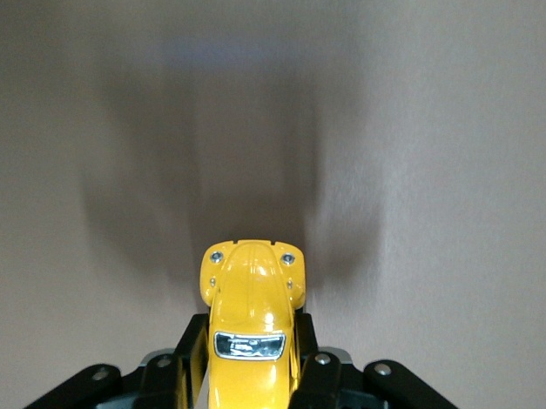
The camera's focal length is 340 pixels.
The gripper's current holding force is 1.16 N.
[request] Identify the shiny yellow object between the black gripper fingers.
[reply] It is a toy car shaped like a Beetle.
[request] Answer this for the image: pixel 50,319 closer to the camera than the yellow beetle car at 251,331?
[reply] Nope
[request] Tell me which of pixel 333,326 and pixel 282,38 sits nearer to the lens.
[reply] Pixel 282,38
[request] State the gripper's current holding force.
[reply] 1.16 N
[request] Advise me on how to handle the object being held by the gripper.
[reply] Grip it gently by its sides and keep it level so that it doesn't slip or get its glossy paint scratched.
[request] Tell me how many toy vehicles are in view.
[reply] There is one toy vehicle in view.
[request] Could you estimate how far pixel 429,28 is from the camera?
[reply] 0.135 m
